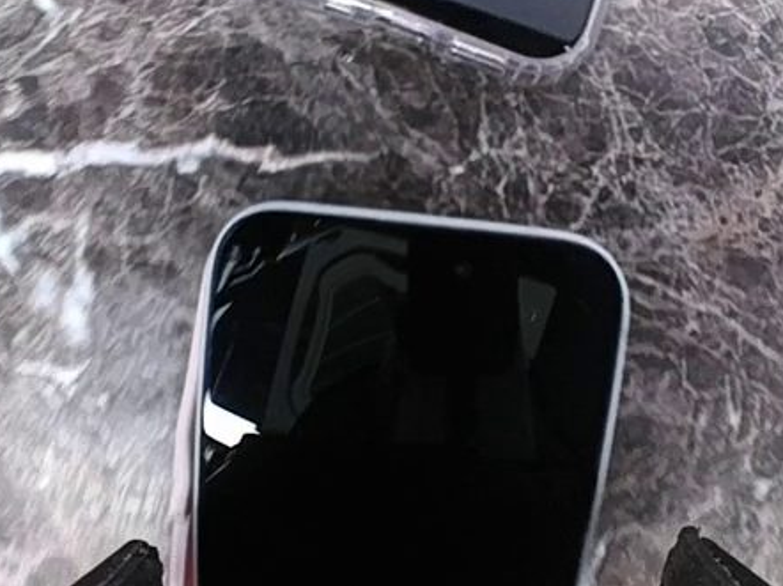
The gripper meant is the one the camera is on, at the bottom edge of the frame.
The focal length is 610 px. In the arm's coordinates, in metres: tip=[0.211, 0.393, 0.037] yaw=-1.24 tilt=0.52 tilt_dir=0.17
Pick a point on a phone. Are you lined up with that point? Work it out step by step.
Phone: at (406, 388)
Where the gripper would land: (412, 556)
Error right in the picture ≈ 0.000 m
Error up in the picture ≈ 0.033 m
Picture right, in the arm's axes = (cos(yaw), sin(yaw)) = (cos(-1.24), sin(-1.24)) = (0.325, -0.946)
Picture up, in the arm's axes = (-sin(yaw), cos(yaw)) = (0.946, 0.325)
Move = error right · picture right + error up · picture up = 0.000 · (0.325, -0.946) + 0.033 · (0.946, 0.325) = (0.031, 0.011) m
New position = tip + move = (0.211, 0.393) + (0.031, 0.011) = (0.242, 0.404) m
Length of the move = √(0.031² + 0.011²) = 0.033 m
Lined up (within 0.02 m)? 0.033 ≥ 0.02, so no
